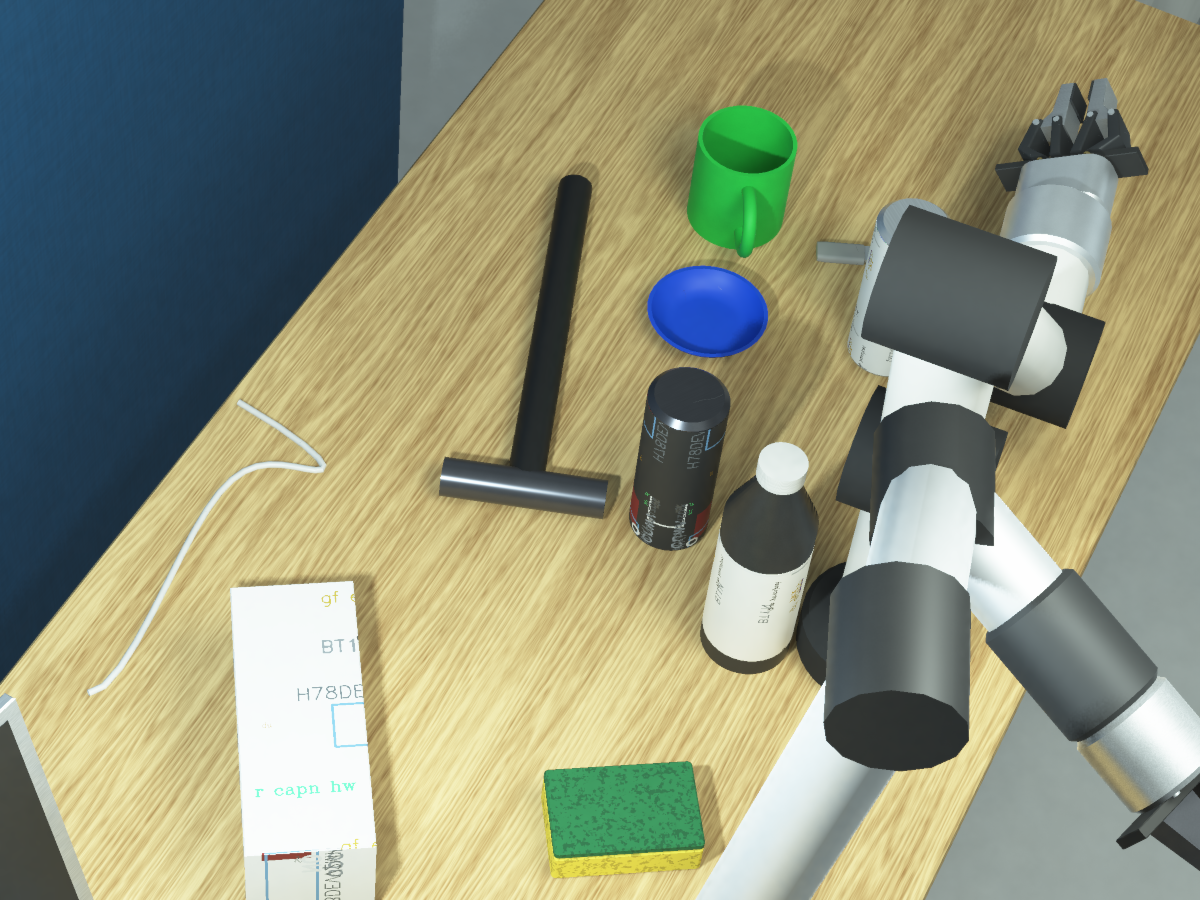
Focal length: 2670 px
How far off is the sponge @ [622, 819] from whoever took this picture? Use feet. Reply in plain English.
The sponge @ [622, 819] has a depth from the camera of 5.3 feet.

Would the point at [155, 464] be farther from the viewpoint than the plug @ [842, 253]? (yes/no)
yes

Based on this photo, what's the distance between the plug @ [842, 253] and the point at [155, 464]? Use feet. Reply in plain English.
From the plug @ [842, 253] to the point at [155, 464] it is 2.6 feet.

